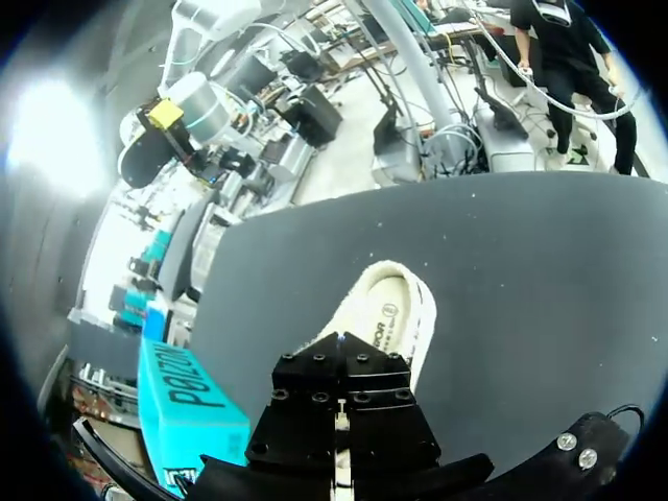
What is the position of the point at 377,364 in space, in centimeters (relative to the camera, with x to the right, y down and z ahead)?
(1.5, 4.3, 8.1)

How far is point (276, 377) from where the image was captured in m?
0.07

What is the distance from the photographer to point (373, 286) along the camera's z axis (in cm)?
20.9

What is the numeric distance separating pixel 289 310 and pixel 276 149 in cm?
180.4

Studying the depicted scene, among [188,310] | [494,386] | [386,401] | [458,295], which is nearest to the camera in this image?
[386,401]

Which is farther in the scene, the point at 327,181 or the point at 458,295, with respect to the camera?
the point at 327,181

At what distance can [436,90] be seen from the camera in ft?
2.09

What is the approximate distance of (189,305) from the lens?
3.644 ft

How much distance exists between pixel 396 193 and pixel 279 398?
27.9 centimetres

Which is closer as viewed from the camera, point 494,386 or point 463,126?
point 494,386

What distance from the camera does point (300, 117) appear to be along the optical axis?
175.9 cm

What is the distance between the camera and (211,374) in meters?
0.38

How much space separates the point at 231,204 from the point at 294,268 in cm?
297.9

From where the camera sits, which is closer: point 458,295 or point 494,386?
point 494,386

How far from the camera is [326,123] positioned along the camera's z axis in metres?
1.87

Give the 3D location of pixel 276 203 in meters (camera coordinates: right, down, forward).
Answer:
(-0.581, -0.487, 1.911)

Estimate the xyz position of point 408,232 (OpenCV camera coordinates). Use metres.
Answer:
(0.081, -0.029, 0.252)

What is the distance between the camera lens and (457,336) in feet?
0.57

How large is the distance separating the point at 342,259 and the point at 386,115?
0.89 metres

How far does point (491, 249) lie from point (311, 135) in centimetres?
216.4

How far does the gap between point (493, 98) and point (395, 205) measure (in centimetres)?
80.4

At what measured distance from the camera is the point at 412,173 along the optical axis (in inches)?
36.84

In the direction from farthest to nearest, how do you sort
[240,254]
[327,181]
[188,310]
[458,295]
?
[327,181]
[188,310]
[240,254]
[458,295]
